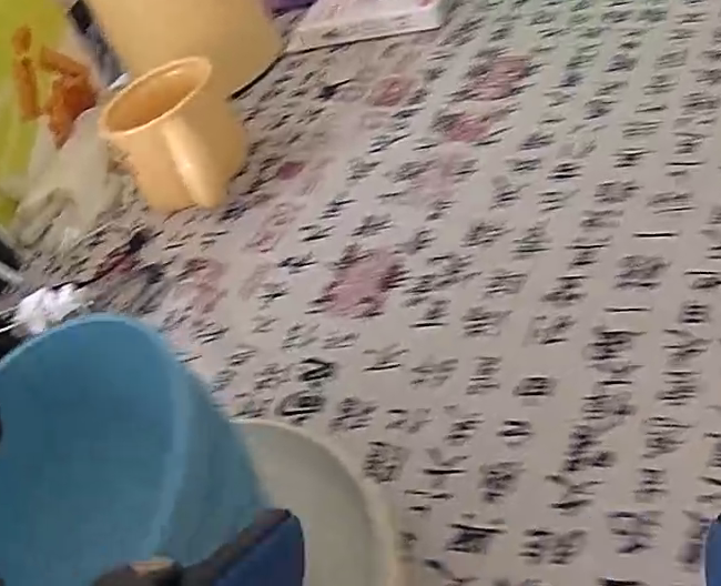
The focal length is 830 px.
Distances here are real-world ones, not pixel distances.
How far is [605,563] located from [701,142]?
0.261 meters

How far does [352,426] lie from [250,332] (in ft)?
0.342

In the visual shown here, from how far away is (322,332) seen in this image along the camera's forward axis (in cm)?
44.6

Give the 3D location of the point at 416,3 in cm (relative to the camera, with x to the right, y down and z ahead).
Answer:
(4.0, -23.7, 64.8)

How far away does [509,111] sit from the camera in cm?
52.7

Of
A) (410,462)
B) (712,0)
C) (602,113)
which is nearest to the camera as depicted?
(410,462)

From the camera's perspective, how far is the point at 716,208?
40.2 centimetres

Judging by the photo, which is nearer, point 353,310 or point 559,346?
point 559,346

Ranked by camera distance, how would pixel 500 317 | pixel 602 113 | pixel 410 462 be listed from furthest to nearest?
pixel 602 113, pixel 500 317, pixel 410 462

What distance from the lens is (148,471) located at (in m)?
0.307

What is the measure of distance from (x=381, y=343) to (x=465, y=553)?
132mm

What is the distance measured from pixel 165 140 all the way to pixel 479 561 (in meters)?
0.360

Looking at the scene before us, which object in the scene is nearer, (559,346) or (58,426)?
(58,426)

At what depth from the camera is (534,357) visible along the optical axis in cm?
38.0

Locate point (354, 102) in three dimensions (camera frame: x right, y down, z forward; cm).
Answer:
(-0.7, -14.1, 60.7)

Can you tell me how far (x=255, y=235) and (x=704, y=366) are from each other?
301 millimetres

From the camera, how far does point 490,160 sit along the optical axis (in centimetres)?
49.8

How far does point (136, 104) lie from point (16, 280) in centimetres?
15.8

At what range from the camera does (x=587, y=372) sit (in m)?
0.363

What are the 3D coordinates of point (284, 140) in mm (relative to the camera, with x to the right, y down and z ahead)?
(-58, -112, 604)

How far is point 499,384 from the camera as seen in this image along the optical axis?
37.6 cm

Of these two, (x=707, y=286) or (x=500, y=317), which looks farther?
(x=500, y=317)

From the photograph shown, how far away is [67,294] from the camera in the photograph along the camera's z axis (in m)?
0.520
